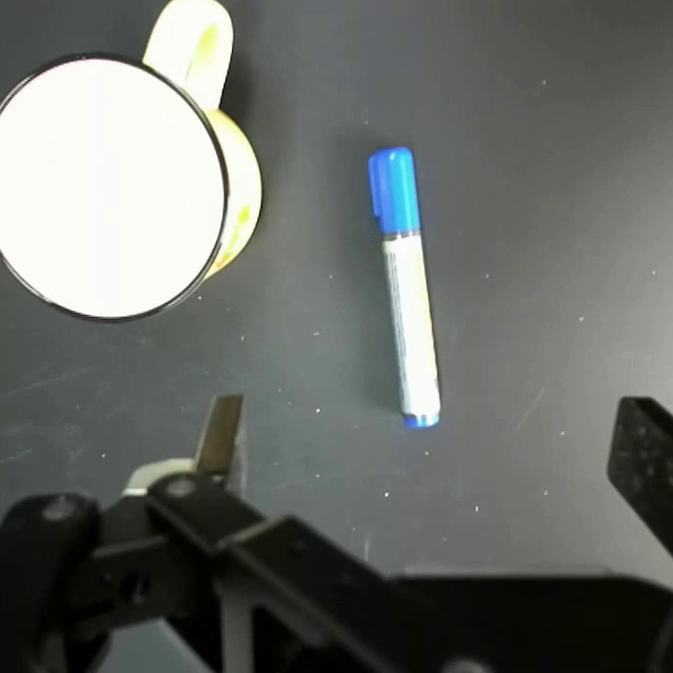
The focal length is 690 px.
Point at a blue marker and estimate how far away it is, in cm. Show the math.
Location: (390, 164)
Edge pixels: (389, 149), (420, 426)
Size in pixels = sqrt((420 - 389)^2 + (426 - 149)^2) = 279 px
Real size: about 12.9 cm
Depth = focal length * real size / size in pixels = 690 * 12.9 / 279 = 31.9 cm
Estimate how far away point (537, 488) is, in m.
0.342
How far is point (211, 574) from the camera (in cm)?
10.0
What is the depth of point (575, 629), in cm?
8.5
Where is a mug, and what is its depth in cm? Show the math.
Location: (120, 185)
Edge pixels: (73, 55), (193, 290)
Size in pixels = sqrt((193 - 73)^2 + (290 - 55)^2) = 264 px
Real size: about 9.1 cm
Depth = focal length * real size / size in pixels = 690 * 9.1 / 264 = 23.8 cm
